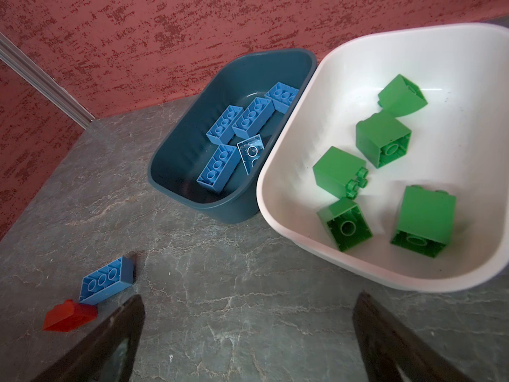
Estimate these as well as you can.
Splitting the picture with one vertical line so the blue brick at (x=110, y=279) and the green lego at (x=424, y=227) land on different sides, which side gets the green lego at (x=424, y=227): right or left?
A: right
B: left

A

In a depth image where larger numbers mean farther from the camera, which would have the smaller value, the blue brick at (x=110, y=279) or the green lego at (x=424, y=227)?
A: the blue brick
B: the green lego

B

In an unmirrored copy of the camera image, which side of the green lego at (x=424, y=227) would the blue brick at (x=110, y=279) appear on: left or right?
A: left
B: right

A

